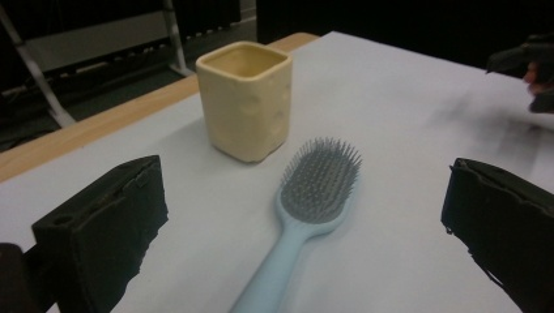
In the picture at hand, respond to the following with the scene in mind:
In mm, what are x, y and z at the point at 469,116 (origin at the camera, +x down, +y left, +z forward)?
(-60, -292, 423)

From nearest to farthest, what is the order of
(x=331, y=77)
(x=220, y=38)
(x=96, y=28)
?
(x=331, y=77) < (x=96, y=28) < (x=220, y=38)

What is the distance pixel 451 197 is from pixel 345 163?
21.1 cm

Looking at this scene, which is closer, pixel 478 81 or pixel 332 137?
pixel 332 137

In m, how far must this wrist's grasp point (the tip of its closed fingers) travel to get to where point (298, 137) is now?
0.267

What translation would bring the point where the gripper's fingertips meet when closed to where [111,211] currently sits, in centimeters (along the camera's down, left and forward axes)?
(0.6, 4.8, -4.8)

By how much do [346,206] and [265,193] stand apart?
85mm

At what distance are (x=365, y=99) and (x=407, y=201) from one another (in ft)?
0.687

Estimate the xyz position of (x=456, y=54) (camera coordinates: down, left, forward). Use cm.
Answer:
(-27.5, -48.6, 75.3)

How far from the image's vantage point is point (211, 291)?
225 millimetres

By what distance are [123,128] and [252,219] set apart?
0.240m

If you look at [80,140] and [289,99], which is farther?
[80,140]

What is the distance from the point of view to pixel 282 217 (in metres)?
0.260

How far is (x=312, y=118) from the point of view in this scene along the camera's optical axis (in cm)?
41.3

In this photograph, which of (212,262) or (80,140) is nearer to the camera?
(212,262)

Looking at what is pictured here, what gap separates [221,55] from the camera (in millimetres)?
319

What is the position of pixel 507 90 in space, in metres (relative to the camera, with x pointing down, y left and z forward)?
(-0.114, -0.403, 0.488)

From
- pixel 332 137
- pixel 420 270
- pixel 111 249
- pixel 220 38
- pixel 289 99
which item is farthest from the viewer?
pixel 220 38

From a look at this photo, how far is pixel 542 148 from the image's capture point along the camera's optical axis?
370 mm

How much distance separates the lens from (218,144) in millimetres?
340

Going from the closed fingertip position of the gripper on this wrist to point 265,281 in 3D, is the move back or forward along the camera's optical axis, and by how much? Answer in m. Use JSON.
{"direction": "forward", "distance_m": 0.093}

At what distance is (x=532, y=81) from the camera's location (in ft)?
1.186

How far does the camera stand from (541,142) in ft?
1.241

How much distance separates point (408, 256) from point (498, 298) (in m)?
0.070

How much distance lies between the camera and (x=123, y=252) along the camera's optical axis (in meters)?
0.069

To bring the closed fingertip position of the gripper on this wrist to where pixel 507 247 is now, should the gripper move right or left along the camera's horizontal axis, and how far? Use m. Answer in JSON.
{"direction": "right", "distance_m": 0.045}

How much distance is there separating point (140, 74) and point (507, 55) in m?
1.970
